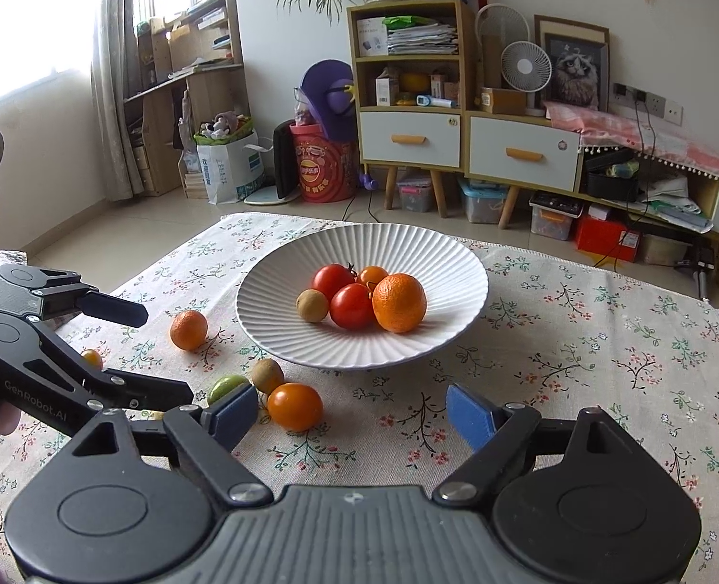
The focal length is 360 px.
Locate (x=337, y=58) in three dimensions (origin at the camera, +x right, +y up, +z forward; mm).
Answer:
(-87, 972, 1249)

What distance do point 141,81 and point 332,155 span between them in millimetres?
1663

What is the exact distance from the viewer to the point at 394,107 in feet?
3.540

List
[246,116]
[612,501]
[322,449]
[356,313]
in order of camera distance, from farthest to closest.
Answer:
[246,116] → [356,313] → [322,449] → [612,501]

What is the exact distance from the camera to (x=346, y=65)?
1214 millimetres

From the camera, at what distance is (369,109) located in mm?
1116

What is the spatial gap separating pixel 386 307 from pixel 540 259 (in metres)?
0.225

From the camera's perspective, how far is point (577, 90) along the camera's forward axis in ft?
3.091

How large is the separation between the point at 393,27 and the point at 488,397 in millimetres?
1163

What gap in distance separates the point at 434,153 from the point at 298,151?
0.578 metres

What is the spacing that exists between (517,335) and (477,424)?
0.657 feet

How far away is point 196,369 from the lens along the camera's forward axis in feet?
0.901

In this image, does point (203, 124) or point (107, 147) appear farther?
point (107, 147)

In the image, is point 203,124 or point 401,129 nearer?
point 401,129

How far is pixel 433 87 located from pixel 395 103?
15.7 cm

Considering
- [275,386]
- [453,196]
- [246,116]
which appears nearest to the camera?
[275,386]

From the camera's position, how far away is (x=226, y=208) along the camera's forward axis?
61.52 inches

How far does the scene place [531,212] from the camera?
118.1 cm

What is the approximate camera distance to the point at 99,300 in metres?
0.198

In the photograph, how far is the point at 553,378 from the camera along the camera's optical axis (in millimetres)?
235

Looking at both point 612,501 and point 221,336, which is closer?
point 612,501

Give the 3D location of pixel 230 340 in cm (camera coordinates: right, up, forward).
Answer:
(-11.6, -4.4, 30.4)

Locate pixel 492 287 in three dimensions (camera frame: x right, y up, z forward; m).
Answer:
(0.134, 0.005, 0.340)
